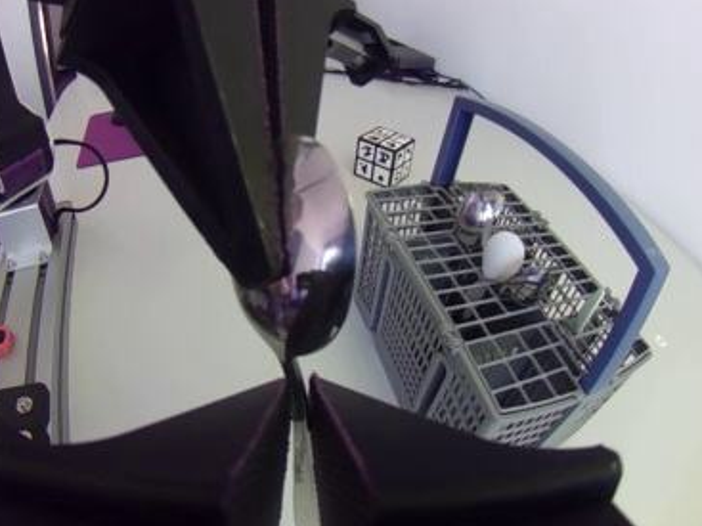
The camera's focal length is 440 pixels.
Prompt: What's the distance to the point at [536, 394] from the camera position in millimetres?
Response: 223 millimeters

Prompt: how far away is the spoon at [301, 266] from the camera in this shot
(Unit: millimetres)
Response: 81 millimeters

Prompt: distance from camera to the point at [425, 284] in millimetres?
Response: 271 millimeters

